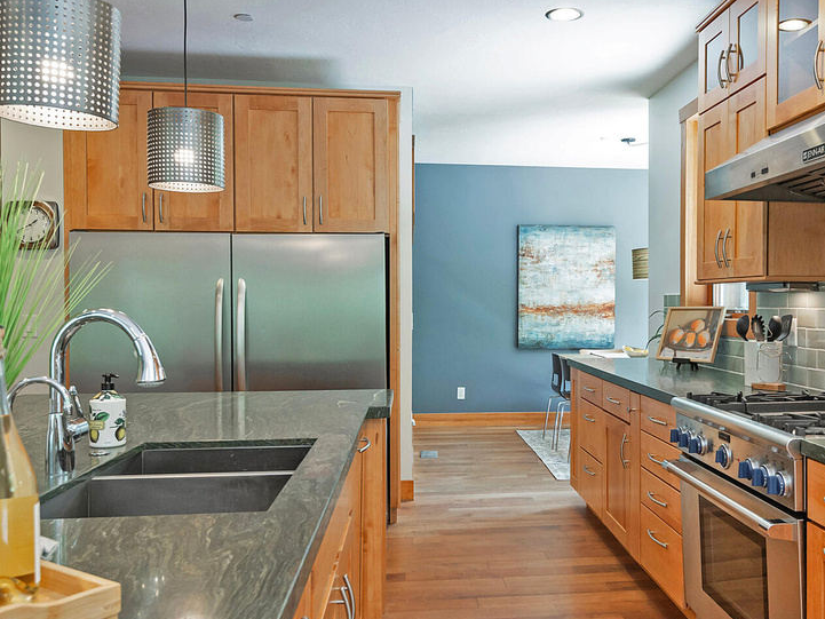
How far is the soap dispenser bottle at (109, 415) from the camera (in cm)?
168.7
